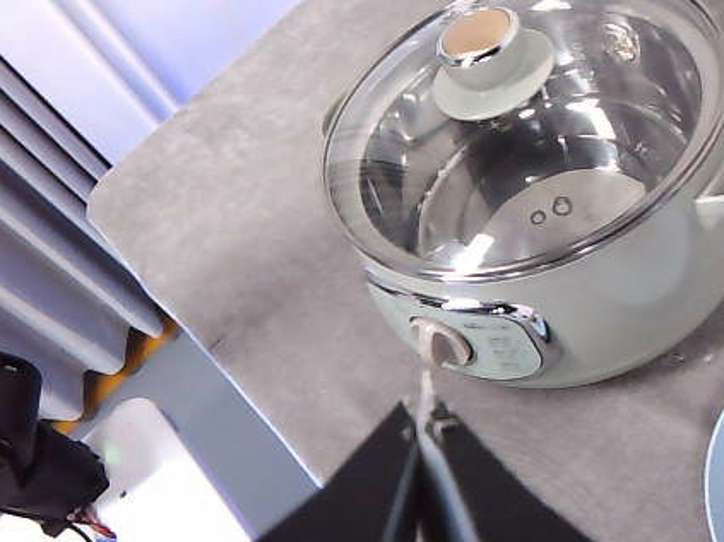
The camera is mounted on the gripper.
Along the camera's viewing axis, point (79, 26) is 143 cm out.
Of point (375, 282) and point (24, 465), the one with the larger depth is point (24, 465).
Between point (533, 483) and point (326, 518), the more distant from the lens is point (533, 483).
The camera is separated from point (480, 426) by 49 cm.
